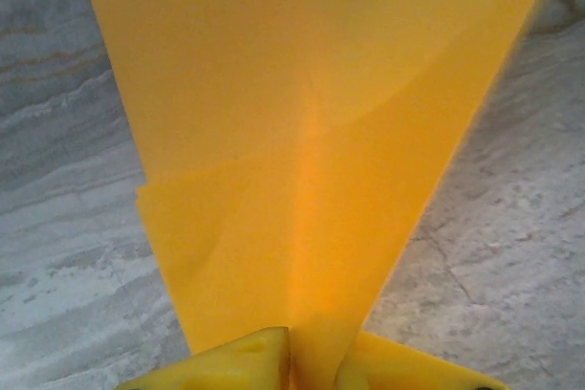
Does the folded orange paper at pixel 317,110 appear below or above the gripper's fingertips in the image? above
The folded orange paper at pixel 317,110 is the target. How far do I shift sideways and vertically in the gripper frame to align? right 0.2 cm, up 4.9 cm
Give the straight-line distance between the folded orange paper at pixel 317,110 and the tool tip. 5.4 cm
